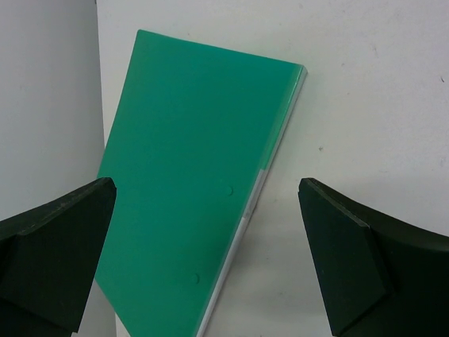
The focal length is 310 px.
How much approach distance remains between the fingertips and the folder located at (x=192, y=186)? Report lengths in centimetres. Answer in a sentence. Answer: The along-axis distance from the fingertips to the folder located at (x=192, y=186) works out to 7.4 cm.
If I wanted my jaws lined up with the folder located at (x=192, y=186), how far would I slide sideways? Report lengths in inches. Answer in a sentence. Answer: Compared with the fingertips, the folder located at (x=192, y=186) sits off to the side by 0.7 in to the left.
